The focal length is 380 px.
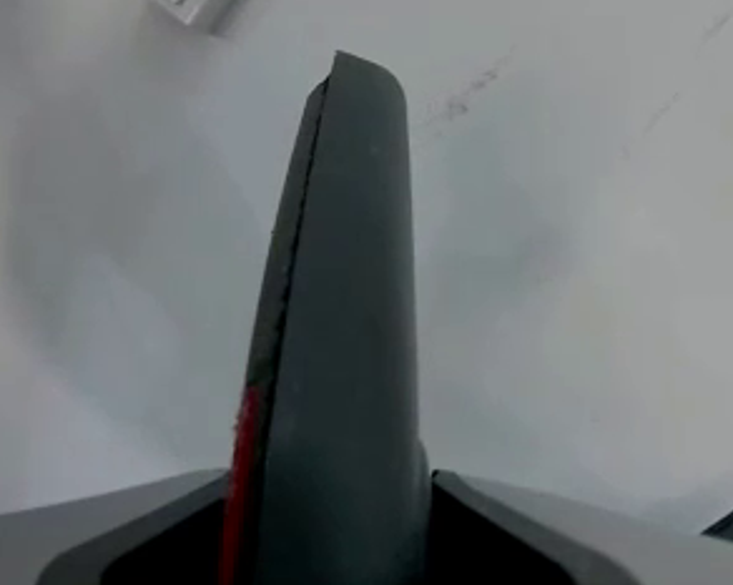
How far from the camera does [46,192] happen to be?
1.215 feet

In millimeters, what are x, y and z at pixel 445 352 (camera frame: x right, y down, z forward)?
(92, 70, 433)

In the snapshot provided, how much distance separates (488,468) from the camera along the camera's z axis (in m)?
0.513

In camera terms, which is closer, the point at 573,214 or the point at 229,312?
the point at 573,214

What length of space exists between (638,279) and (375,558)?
0.433 meters

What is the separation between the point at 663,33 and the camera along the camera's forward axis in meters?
0.272

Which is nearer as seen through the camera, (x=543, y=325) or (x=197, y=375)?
(x=543, y=325)

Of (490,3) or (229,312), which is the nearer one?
(490,3)

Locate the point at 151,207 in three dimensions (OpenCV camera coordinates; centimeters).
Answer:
(-23.5, -9.4, 37.6)

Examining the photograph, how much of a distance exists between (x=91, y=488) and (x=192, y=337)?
532 mm

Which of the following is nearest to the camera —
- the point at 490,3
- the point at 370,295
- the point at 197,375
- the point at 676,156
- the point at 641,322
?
the point at 370,295

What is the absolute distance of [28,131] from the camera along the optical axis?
33.9 centimetres

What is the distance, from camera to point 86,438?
0.557 meters

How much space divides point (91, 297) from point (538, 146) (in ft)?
1.810

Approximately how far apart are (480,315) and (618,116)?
24.7 cm

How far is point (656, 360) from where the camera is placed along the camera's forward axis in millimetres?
423

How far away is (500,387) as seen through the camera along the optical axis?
17.75 inches

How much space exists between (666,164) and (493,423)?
36.7 centimetres

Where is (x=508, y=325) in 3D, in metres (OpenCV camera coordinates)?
(0.159, 0.037, 0.413)

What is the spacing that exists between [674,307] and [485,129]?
0.317m

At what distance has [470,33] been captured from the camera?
0.293 metres

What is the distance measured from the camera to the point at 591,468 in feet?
1.668

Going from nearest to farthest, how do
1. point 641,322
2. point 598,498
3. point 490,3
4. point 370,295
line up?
1. point 370,295
2. point 490,3
3. point 641,322
4. point 598,498
